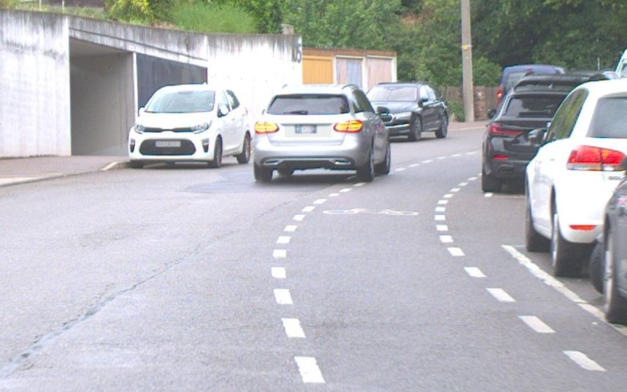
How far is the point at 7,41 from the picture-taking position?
43985 mm

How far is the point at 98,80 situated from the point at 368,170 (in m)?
19.9

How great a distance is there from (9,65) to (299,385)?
106ft

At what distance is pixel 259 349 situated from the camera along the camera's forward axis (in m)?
13.8

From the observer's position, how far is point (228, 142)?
4396cm

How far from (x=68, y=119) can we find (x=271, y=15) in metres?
19.0

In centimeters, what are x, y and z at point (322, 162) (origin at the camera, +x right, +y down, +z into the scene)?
(13, -48, 3630)

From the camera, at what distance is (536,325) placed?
15338 millimetres

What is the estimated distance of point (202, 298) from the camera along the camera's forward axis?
54.3 ft

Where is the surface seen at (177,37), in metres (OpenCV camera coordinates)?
(-3.09, -3.56, 56.47)

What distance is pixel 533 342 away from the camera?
14403 mm

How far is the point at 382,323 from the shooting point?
50.9ft

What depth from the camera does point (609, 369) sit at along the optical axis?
1316 cm

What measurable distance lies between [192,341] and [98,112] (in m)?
42.3

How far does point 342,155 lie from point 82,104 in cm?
1449

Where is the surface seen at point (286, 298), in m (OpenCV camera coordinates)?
(-0.18, 0.68, 16.72)

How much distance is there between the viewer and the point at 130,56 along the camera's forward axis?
2181 inches
